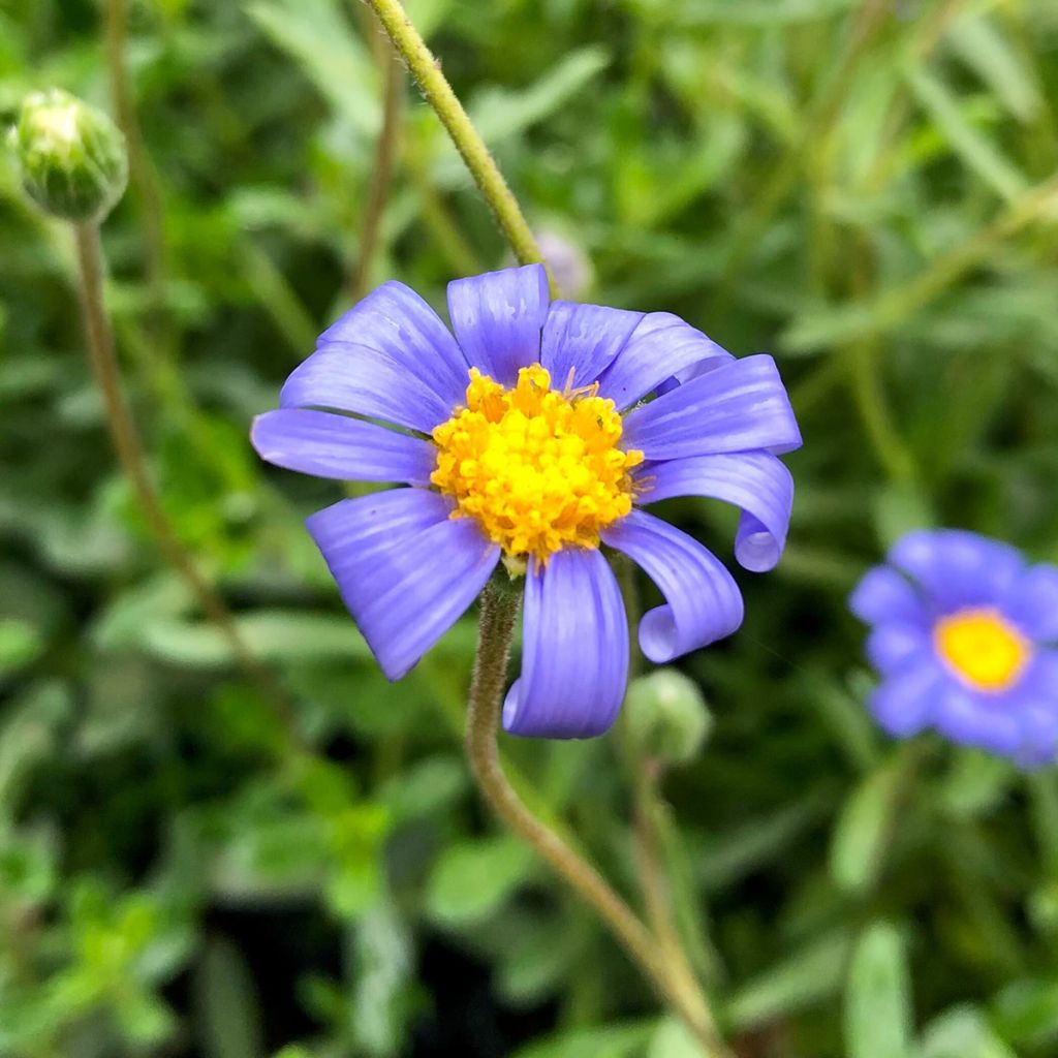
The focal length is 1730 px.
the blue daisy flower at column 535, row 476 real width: 1.2 in
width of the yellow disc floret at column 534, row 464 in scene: 0.5 in
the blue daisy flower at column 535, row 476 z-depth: 3.8 in
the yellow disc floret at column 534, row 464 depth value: 3.9 in
